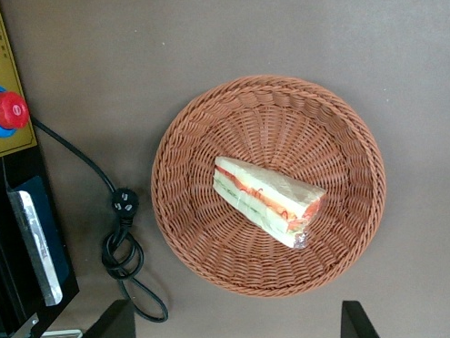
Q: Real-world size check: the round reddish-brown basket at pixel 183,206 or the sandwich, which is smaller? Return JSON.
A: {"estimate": "sandwich"}
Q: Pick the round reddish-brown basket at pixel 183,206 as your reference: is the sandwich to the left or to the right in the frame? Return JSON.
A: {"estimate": "right"}
